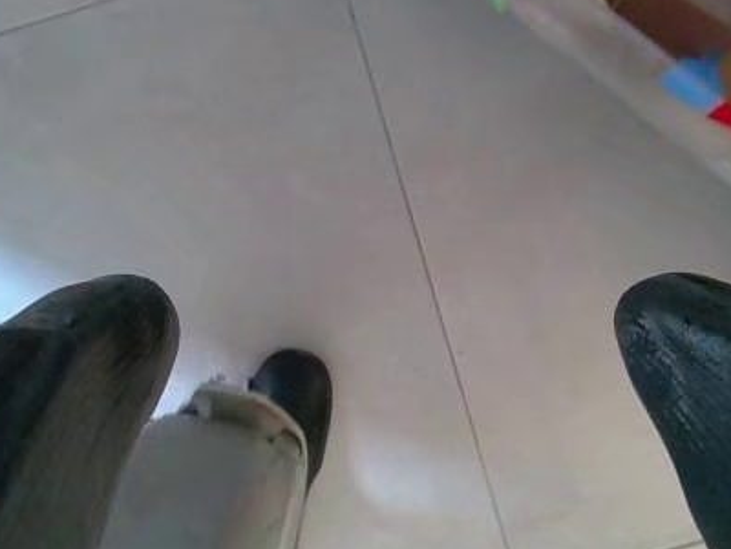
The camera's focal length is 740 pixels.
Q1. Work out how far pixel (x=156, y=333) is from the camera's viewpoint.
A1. Estimated at 3.6 in.

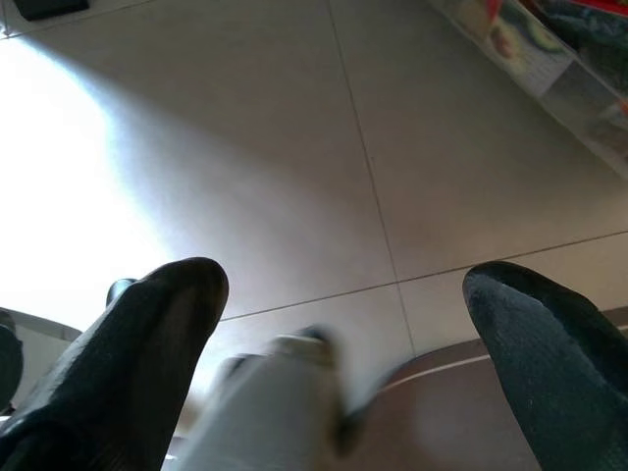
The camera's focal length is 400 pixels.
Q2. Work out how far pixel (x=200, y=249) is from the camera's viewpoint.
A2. Estimated at 25.0 in.

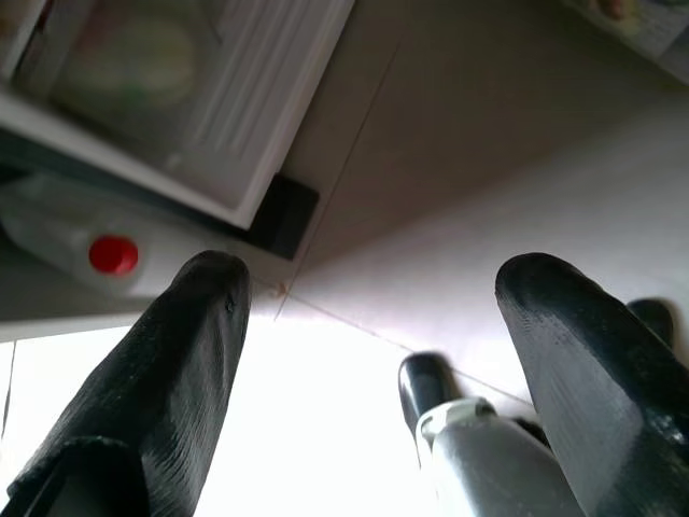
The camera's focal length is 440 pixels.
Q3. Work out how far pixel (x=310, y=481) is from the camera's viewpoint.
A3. Estimated at 24.9 in.

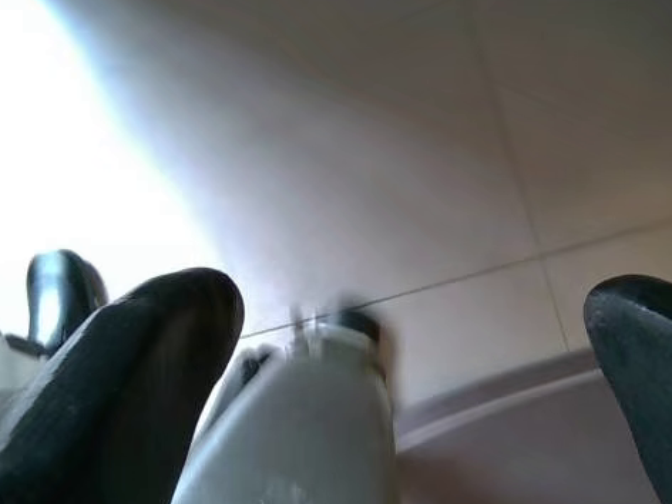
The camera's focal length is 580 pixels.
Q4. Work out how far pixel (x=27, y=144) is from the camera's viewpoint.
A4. Estimated at 25.6 in.

